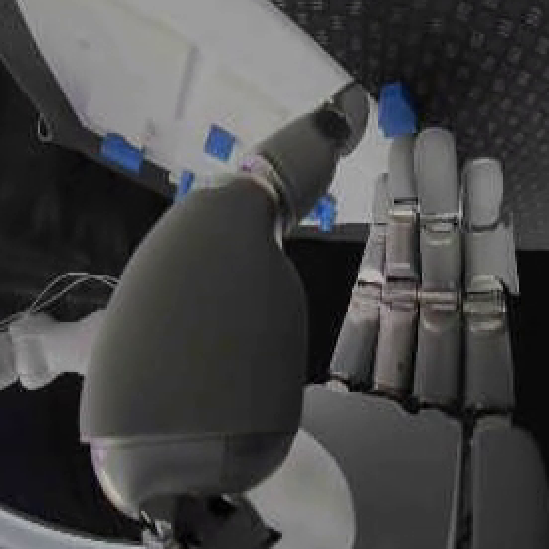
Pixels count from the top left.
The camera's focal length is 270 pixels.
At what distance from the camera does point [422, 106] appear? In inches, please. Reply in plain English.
Point [422, 106] is at a depth of 4.5 in.
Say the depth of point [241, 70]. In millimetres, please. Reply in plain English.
The distance between the lens and point [241, 70] is 138 mm.
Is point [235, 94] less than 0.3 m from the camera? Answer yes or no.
Yes.
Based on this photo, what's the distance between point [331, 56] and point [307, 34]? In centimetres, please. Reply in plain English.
The straight-line distance between point [331, 56] and point [307, 34] is 1.5 cm.
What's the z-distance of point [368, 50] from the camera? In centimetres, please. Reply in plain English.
The depth of point [368, 50] is 10.0 cm.
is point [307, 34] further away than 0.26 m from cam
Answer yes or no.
No.
